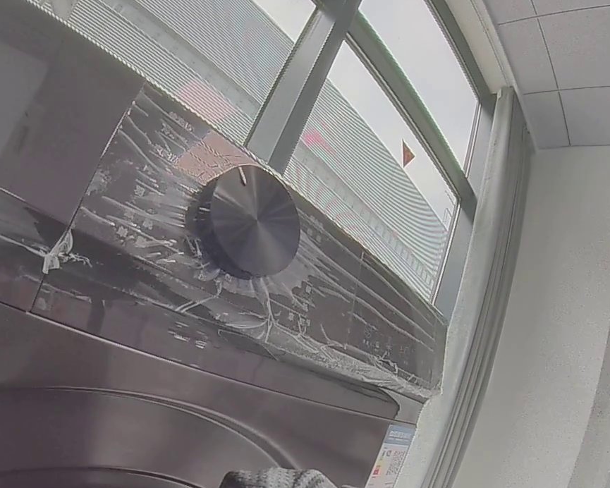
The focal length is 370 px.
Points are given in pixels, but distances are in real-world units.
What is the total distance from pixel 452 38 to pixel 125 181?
7.809 ft

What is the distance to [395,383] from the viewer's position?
0.977ft

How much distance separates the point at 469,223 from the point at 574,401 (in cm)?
122.2

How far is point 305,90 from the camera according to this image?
1074 millimetres

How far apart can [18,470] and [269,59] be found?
1273mm

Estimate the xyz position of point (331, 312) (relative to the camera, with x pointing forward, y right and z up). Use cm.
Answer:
(23.9, 1.8, -4.5)

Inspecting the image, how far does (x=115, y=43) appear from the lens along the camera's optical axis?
2.668ft

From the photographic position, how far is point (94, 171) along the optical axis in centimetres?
13.8

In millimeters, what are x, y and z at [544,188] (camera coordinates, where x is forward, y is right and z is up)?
(2446, 1751, 441)

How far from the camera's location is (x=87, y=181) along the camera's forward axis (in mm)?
135

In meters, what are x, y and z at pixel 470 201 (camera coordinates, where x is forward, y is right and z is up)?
(2.135, 0.997, 0.271)

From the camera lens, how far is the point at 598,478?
1535 mm

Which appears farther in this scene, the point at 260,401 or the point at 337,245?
the point at 337,245

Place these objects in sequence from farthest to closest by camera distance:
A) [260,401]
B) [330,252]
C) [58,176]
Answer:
[330,252], [260,401], [58,176]

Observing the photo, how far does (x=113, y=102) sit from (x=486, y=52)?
2617 millimetres

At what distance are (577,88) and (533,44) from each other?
0.443m

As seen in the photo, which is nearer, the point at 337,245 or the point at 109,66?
the point at 109,66

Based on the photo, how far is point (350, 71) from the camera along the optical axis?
140.3cm

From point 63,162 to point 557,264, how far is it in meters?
2.697

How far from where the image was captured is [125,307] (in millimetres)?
151

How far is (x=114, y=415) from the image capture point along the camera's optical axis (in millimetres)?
153

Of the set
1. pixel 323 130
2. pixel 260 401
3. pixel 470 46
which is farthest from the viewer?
pixel 470 46

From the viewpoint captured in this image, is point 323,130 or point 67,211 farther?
point 323,130
